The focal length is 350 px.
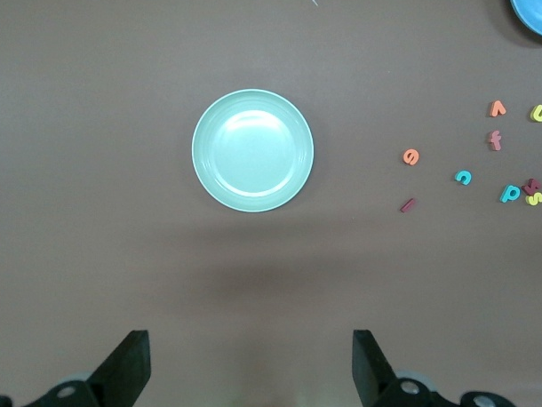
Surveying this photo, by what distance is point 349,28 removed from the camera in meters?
0.55

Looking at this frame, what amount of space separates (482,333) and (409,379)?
0.66 m

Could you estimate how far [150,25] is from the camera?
21.56 inches

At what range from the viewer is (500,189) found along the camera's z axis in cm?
59.2

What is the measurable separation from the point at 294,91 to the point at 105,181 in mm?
356

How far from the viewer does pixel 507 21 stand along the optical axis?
0.55 meters

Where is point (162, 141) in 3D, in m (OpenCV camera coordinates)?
(-0.183, -0.104, 0.579)

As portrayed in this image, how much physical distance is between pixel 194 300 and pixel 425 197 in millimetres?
451

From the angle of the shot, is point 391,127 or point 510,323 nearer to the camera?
point 391,127

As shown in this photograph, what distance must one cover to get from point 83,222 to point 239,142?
0.31 metres

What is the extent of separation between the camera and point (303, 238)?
608mm

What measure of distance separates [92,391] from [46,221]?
0.60m

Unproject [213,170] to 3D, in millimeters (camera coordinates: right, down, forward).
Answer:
(-96, -56, 577)

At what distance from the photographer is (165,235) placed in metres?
0.61

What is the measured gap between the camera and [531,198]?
58.9 centimetres

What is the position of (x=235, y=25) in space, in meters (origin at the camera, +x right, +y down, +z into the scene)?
(-0.056, -0.283, 0.547)

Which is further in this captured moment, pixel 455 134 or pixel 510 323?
pixel 510 323

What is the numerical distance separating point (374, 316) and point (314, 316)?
0.11 metres

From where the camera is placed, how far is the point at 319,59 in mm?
556

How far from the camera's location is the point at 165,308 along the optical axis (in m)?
0.63
